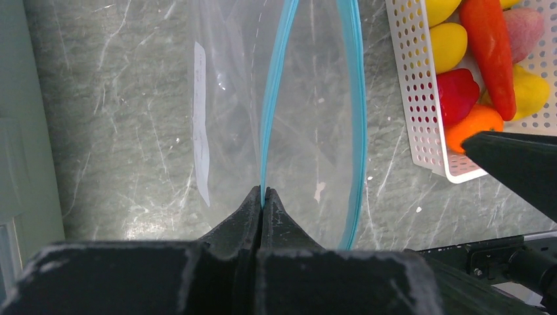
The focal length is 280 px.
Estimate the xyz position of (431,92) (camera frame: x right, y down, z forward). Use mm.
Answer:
(194, -84, 354)

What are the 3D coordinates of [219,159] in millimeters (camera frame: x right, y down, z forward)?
(-80, 1, 391)

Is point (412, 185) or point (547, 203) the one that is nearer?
point (547, 203)

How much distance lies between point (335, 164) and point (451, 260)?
283mm

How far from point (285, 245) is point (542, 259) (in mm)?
603

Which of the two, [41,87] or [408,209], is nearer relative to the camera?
[41,87]

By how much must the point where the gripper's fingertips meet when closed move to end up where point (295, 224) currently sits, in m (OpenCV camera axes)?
(0.012, 0.004, -0.055)

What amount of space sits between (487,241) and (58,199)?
670 mm

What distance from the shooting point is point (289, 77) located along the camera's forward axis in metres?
0.39

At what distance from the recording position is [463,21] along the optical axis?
378 millimetres

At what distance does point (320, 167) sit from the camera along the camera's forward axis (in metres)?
0.42

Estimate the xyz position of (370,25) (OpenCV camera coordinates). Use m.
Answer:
(0.132, -0.192, 0.403)

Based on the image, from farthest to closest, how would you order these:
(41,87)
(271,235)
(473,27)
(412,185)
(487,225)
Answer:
(487,225) > (412,185) > (473,27) > (41,87) > (271,235)

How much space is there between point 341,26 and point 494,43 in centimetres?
19.9

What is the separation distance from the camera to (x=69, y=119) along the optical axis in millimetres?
350

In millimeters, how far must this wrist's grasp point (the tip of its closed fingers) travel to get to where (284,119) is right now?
262

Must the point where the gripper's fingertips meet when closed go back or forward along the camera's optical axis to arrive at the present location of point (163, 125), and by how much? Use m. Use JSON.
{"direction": "forward", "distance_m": 0.222}

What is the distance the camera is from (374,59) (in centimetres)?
41.2

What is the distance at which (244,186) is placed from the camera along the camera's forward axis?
403mm

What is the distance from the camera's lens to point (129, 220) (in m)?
0.38

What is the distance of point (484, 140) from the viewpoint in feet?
0.40

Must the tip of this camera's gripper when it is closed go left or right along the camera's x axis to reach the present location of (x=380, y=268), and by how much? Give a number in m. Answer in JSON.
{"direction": "right", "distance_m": 0.018}

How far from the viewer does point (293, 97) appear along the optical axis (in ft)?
1.30

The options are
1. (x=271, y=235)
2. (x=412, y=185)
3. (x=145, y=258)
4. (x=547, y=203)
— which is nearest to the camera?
(x=145, y=258)

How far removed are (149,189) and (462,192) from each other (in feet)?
1.62

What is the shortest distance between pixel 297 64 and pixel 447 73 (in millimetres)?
201
